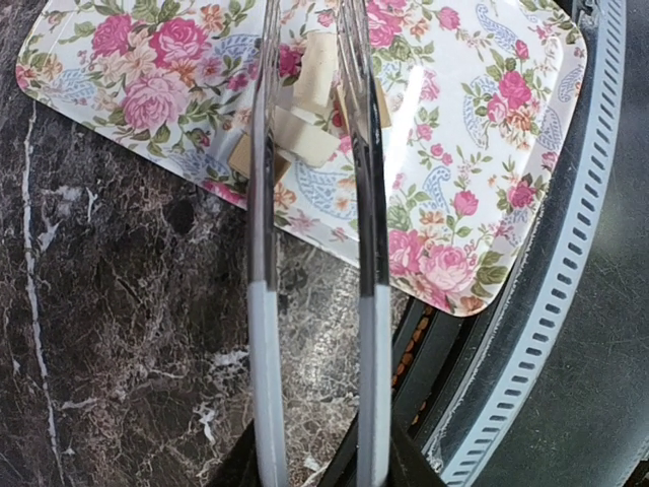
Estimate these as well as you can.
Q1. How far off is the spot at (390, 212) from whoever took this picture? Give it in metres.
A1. 0.171 m

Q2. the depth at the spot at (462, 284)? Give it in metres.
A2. 0.183 m

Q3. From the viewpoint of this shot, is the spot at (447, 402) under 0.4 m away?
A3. yes

